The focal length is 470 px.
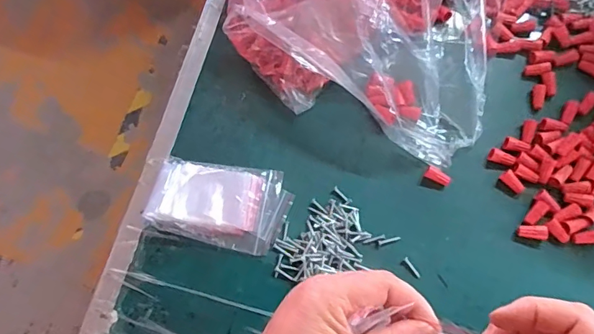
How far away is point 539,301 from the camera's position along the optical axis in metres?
0.245

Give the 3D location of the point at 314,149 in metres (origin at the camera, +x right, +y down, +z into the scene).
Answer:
(0.017, -0.016, 0.438)

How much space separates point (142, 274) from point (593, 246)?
0.391m

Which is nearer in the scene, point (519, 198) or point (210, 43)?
point (519, 198)

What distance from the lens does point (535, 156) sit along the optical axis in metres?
0.418

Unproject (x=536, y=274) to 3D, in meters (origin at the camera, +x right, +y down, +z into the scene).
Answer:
(0.203, 0.091, 0.395)

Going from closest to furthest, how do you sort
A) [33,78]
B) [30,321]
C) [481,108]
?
[481,108] → [30,321] → [33,78]

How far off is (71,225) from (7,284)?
20.0 centimetres

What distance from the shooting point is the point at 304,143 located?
44.0cm

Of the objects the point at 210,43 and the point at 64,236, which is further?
the point at 64,236

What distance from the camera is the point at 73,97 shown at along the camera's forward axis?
134.6cm

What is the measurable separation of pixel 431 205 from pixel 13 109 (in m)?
1.306

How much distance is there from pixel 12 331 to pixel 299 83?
1.085 metres

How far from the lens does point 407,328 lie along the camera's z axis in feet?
0.859

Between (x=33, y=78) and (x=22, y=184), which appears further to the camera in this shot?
(x=33, y=78)

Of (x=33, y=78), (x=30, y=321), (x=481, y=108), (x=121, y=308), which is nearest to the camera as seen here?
(x=121, y=308)

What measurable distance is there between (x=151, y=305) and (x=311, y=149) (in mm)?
198

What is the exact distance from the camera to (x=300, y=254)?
400 millimetres

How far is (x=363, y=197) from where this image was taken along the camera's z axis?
421mm

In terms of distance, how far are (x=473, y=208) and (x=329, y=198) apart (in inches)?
5.08

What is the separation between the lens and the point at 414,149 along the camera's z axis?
0.432m

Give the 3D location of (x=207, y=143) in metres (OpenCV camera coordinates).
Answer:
(-0.085, -0.022, 0.442)

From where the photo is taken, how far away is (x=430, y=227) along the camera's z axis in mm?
412
